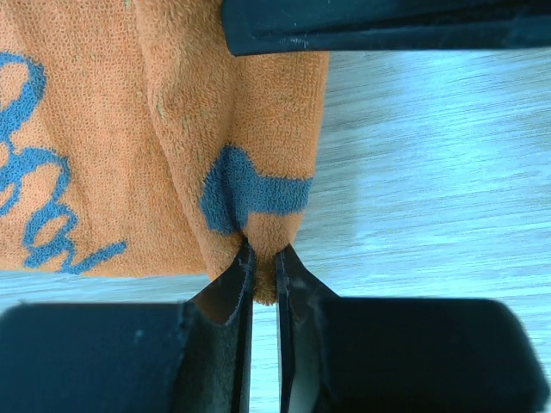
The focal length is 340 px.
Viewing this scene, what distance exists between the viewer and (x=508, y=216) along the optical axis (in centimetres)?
13.9

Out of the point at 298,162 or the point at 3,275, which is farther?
the point at 3,275

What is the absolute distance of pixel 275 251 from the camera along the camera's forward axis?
13.3cm

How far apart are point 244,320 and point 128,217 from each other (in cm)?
7.5

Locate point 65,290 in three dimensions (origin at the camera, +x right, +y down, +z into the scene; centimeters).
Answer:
(-11.4, 4.4, 18.1)

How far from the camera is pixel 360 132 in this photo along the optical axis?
130mm

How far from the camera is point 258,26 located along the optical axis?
78mm

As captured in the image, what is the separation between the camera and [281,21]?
0.07 m

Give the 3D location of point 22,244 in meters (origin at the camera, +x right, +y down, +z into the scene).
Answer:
(-0.111, 0.016, 0.146)

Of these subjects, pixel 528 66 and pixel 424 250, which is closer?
pixel 528 66

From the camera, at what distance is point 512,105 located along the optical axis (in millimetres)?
121

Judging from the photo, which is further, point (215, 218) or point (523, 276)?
point (523, 276)

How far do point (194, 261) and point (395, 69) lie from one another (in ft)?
0.37

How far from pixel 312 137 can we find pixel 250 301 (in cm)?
6.3

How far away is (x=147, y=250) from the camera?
14.7 cm

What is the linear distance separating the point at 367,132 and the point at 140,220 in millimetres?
98

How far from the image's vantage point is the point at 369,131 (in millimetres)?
129

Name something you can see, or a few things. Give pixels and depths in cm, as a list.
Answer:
- small soft orange towel (112, 130): 12.6 cm
